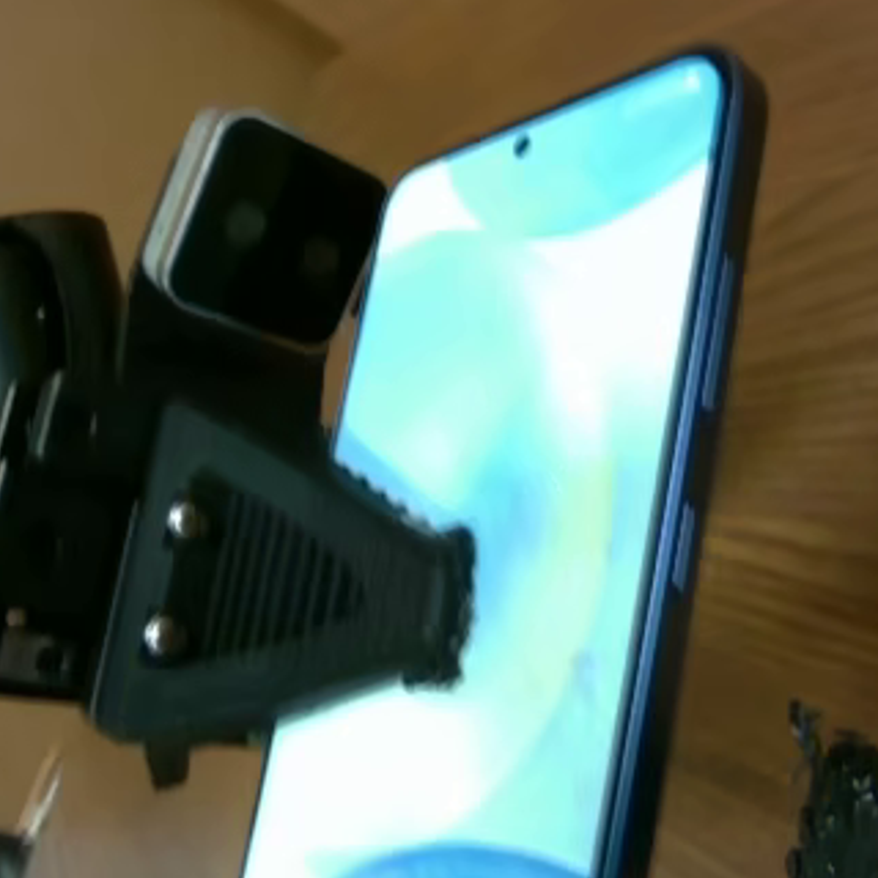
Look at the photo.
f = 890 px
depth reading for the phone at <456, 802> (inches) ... 4
